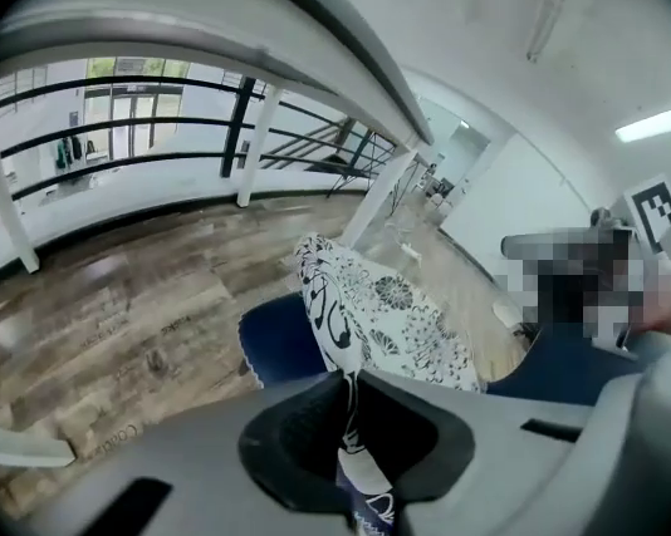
Say the depth of the spot at pixel x=233, y=285. Report lengths in millimeters.
=> 726 millimetres
What is the depth value of the spot at pixel x=273, y=235 (millimeters)?
=> 1042 millimetres
The spot at pixel x=376, y=250 or the spot at pixel x=256, y=283: which one is nearer the camera?
=> the spot at pixel x=256, y=283
Which is further into the scene, the spot at pixel x=459, y=192 or the spot at pixel x=215, y=119?
=> the spot at pixel x=459, y=192
Depth estimate for the spot at pixel x=494, y=131, please. Report lengths in millimeters.
=> 2894 millimetres
What is the true 3D distance from the spot at pixel x=233, y=285 to the spot at pixel x=273, y=235 (millimeters)?
=> 411 millimetres
